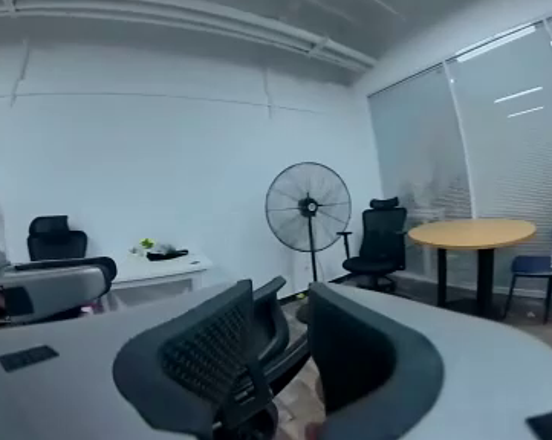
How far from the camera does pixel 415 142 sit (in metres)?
2.647

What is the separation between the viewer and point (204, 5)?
149.1 cm

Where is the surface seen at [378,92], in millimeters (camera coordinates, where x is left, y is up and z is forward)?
(-1577, 1854, 2915)

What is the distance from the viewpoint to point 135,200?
197.1cm

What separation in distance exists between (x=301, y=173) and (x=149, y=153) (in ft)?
5.123

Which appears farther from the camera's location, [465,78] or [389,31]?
[389,31]

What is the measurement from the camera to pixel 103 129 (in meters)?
1.763

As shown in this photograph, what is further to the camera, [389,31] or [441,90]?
[389,31]

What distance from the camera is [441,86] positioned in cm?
212.3

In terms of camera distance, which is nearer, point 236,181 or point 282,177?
point 282,177

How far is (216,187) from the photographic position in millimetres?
2368

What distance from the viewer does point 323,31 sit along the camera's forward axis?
2777 millimetres

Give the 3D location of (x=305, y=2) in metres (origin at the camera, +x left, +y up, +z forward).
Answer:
(-0.448, 3.096, 2.350)

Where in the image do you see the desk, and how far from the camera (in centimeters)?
(150, 266), 174.5 centimeters

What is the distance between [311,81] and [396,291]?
124.17 inches

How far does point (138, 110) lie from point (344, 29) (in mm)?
3490

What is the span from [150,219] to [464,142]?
3.453 meters

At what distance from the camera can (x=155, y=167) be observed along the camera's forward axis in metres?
2.046

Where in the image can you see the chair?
(248, 428)
